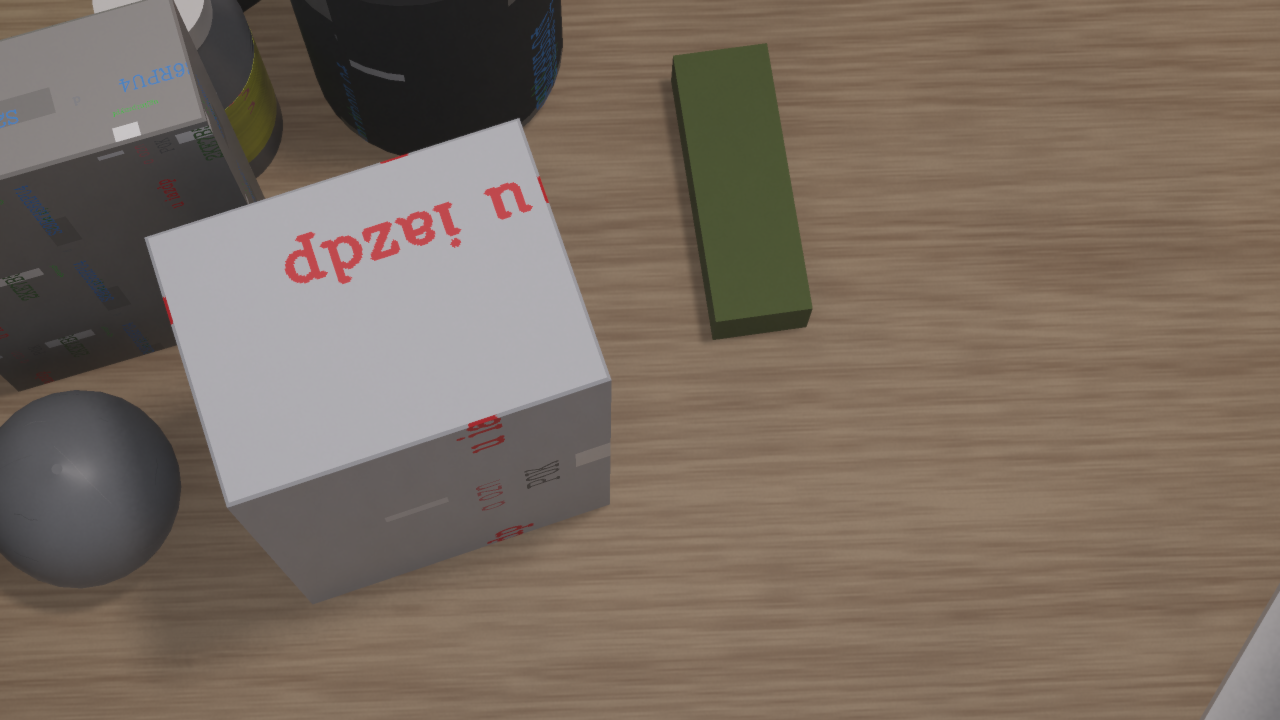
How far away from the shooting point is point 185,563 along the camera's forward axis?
67.3cm

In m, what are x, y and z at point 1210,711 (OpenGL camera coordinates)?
(0.166, -0.102, -0.660)

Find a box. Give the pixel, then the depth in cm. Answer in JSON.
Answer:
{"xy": [392, 362], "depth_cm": 52.6}

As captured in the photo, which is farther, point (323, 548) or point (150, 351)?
point (150, 351)

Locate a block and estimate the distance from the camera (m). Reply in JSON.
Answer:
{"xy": [740, 192], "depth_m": 0.682}

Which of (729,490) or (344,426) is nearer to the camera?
(344,426)

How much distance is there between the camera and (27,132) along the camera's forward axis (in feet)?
1.736

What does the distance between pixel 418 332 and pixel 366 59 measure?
126mm

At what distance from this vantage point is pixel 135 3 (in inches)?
21.16

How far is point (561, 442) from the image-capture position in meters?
0.572

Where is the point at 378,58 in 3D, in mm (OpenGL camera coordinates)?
(-72, 83, -620)

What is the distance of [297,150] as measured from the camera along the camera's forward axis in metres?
0.705

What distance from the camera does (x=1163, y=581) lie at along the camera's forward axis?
676 mm

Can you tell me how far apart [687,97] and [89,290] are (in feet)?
0.622

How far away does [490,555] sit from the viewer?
0.675 m

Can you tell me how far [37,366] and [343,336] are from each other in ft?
0.580

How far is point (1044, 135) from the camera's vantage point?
2.330ft

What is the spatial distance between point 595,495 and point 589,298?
2.74 inches

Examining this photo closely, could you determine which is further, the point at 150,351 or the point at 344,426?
the point at 150,351
